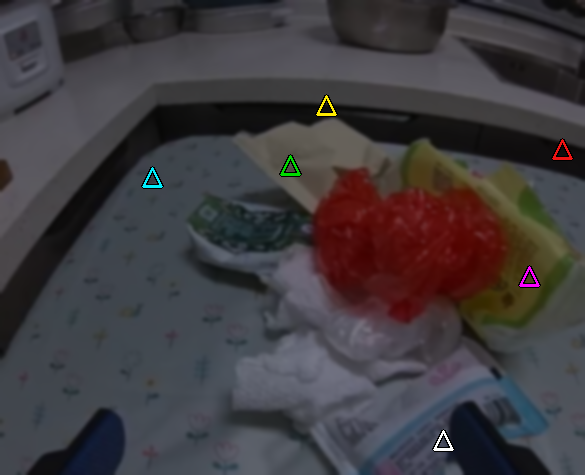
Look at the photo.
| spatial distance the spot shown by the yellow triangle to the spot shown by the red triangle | 388 mm |
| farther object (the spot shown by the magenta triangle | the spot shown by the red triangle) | the spot shown by the red triangle |
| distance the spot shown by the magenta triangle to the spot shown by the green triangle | 220 mm |
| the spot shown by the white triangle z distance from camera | 169 mm |
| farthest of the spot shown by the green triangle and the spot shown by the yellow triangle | the spot shown by the yellow triangle |
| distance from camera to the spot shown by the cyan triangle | 484 mm |
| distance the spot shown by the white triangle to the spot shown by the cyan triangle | 442 mm |
